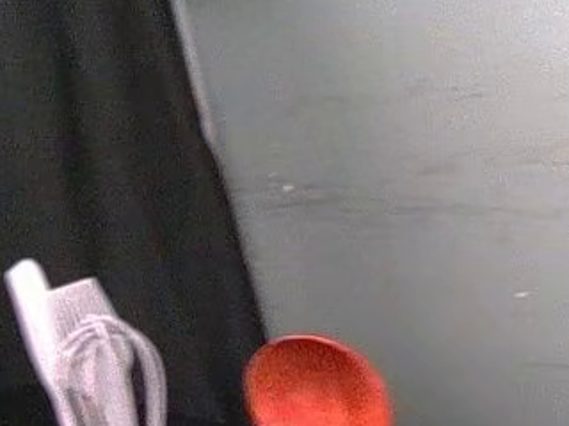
I want to know how far the point at (x=175, y=284) is from the point at (x=470, y=187). [centimeters]
Answer:
45.6
What's the z-distance of the point at (x=84, y=55) from the camera in centimeters?
Answer:
94.3
I want to know how far the point at (x=276, y=86) is from the camera. [centimeters]
Answer:
93.0
